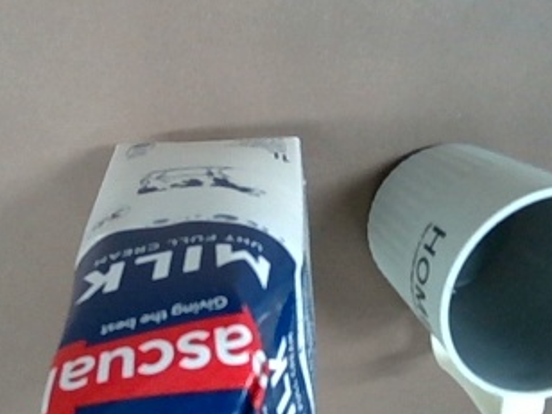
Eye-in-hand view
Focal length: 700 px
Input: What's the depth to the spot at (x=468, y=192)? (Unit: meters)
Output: 0.267 meters from the camera.
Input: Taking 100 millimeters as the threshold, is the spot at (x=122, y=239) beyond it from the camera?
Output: yes
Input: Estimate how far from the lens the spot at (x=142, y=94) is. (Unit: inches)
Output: Somewhere near 11.9 inches.
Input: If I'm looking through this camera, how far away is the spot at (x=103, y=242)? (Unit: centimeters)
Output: Its depth is about 19.0 centimeters.
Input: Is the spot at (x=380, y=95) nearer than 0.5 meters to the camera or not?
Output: yes
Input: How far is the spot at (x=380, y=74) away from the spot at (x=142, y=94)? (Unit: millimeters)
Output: My estimate is 107 millimeters.
